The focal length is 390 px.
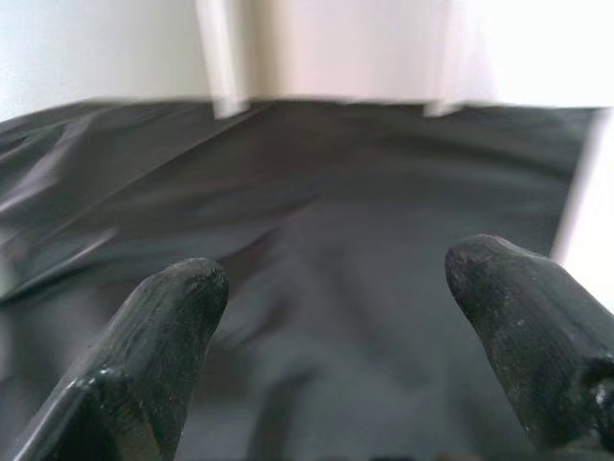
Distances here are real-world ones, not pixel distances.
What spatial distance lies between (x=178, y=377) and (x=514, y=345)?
0.062m

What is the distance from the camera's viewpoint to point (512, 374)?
0.072 m

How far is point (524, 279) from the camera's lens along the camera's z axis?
0.242 feet

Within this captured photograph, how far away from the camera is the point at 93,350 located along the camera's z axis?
0.067 metres

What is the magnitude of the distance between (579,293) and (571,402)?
1.9 centimetres

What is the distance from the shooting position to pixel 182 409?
72mm

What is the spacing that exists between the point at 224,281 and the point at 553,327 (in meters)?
0.070

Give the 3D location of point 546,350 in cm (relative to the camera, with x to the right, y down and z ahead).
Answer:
(3.9, 2.1, 6.3)

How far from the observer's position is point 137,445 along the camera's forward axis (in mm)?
63

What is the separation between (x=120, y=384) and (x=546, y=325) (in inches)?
2.71

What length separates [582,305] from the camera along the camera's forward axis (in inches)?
2.55

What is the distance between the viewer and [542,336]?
65mm

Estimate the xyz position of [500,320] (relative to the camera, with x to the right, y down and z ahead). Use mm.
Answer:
(37, 19, 75)

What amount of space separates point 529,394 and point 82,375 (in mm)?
74

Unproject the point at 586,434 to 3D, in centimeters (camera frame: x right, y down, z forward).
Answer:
(4.1, 3.2, 5.8)

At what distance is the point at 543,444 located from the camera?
6.4 centimetres

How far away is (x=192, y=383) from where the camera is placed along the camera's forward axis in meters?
0.077
